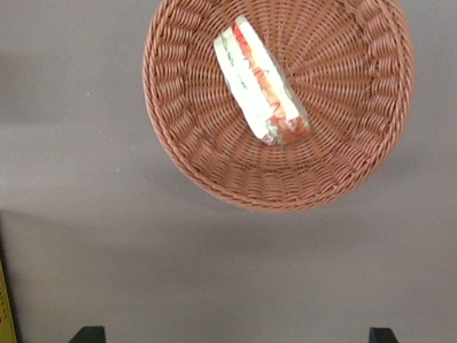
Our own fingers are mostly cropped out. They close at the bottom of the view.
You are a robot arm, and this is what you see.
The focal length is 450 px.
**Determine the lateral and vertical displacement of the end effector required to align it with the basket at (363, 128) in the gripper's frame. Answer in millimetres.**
119 to the right / 65 up

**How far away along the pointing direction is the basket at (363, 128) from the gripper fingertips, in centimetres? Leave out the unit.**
37.3

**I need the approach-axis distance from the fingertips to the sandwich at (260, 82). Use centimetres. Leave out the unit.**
29.4

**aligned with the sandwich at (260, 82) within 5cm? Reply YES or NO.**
NO

